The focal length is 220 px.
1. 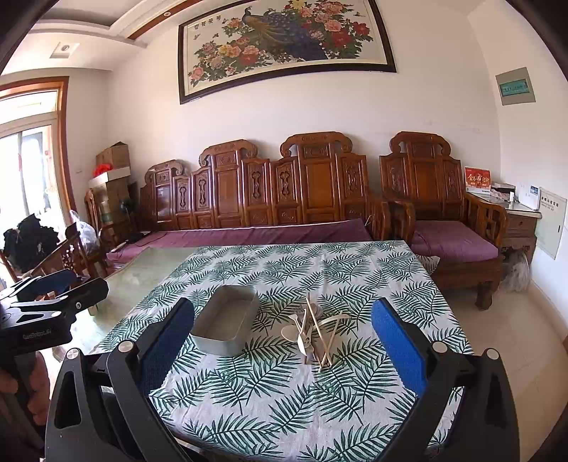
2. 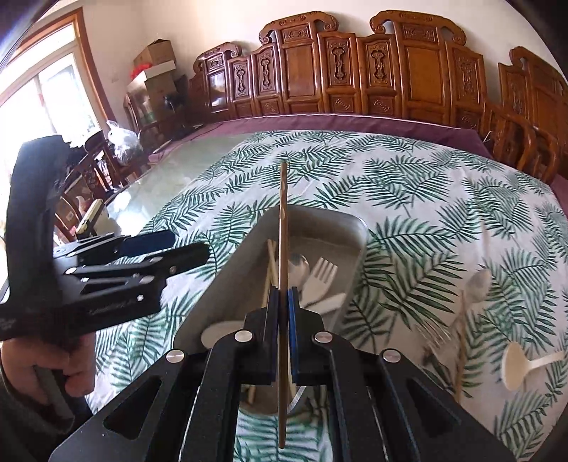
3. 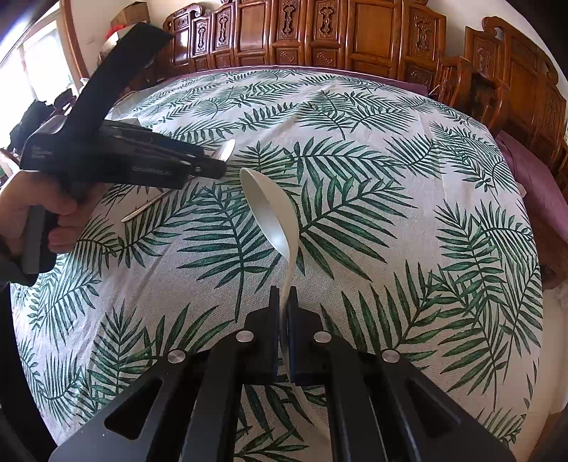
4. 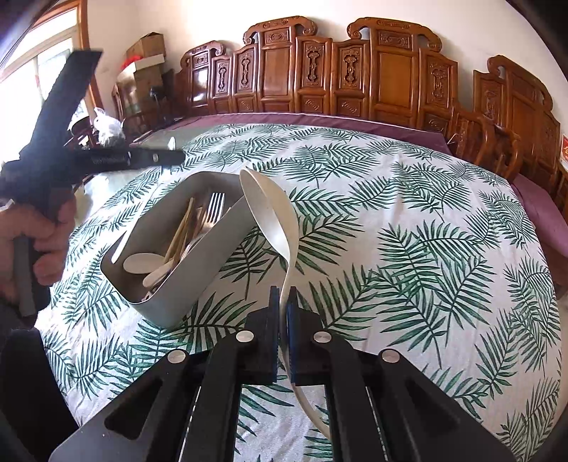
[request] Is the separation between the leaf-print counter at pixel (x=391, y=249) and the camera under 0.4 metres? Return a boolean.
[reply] True
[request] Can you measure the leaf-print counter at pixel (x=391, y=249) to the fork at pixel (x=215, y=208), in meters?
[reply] 0.2 metres.
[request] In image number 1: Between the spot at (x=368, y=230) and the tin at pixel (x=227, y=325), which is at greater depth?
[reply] The spot at (x=368, y=230).
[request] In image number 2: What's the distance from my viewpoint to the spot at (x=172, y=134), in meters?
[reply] 1.5 metres.
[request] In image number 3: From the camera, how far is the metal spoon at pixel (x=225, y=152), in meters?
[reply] 0.2 metres.
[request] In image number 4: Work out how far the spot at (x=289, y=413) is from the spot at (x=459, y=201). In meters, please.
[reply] 0.4 metres.
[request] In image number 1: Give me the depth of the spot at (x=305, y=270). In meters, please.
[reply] 0.7 metres.
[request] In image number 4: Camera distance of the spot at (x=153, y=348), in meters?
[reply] 0.2 metres.
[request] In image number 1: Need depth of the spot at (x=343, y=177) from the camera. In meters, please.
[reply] 1.4 metres.
